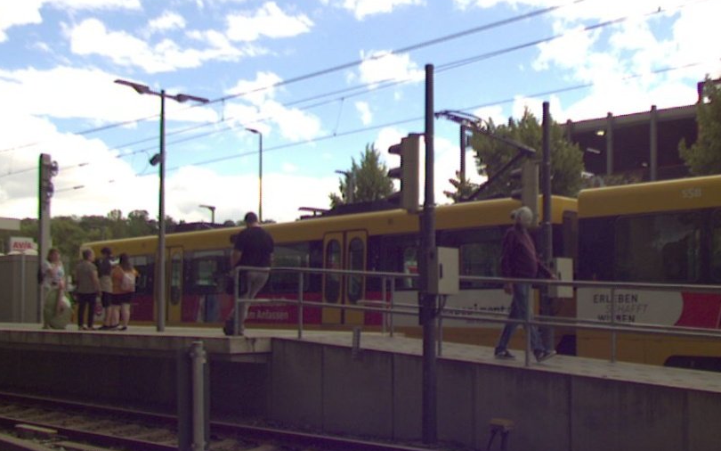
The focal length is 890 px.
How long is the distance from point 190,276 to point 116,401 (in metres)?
9.92

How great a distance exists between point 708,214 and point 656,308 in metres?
1.65

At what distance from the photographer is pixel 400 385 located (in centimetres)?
1016

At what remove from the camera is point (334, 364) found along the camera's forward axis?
36.1ft

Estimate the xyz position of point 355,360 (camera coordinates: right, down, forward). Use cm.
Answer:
(-6, 159, 1065)

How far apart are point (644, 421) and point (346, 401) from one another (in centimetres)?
390

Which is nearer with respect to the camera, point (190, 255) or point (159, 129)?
point (159, 129)

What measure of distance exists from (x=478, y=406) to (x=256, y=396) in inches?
146

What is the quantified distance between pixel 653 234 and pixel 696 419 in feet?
30.1

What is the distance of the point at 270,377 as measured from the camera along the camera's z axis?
38.8 feet

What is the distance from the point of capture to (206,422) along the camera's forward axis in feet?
39.4

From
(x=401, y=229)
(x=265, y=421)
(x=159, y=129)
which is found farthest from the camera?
(x=401, y=229)

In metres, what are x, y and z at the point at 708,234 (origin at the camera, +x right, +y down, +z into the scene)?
(5.42, 0.14, 13.66)

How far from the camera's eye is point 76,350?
46.2 ft

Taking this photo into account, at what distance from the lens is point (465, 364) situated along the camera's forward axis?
9.61m

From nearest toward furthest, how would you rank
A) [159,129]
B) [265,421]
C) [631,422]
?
[631,422], [265,421], [159,129]

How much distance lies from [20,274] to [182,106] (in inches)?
799

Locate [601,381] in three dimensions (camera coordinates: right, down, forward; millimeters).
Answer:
(2335, 1459, 8428)

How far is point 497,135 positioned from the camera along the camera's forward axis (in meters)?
37.9

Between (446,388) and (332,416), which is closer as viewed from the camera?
(446,388)

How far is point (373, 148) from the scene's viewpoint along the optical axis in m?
45.1

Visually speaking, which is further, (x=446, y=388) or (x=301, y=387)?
(x=301, y=387)

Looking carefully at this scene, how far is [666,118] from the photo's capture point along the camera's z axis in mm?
42462
